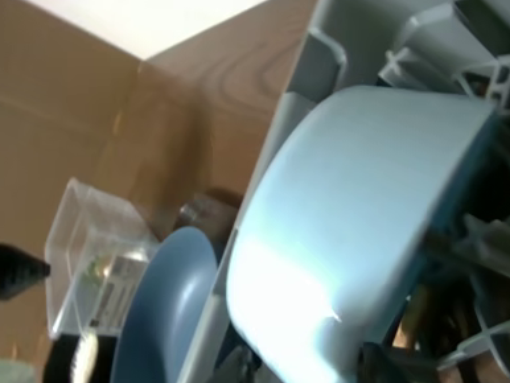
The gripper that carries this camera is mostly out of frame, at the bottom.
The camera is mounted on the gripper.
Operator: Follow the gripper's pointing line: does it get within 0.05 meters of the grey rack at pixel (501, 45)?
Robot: nope
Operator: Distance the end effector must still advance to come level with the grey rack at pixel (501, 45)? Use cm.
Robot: 14.6 centimeters
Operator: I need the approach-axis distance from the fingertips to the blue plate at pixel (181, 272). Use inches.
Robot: 11.1 inches
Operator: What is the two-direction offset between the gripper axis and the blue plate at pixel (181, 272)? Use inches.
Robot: left by 4.4 inches, down by 5.6 inches
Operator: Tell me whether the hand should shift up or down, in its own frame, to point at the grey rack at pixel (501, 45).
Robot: up
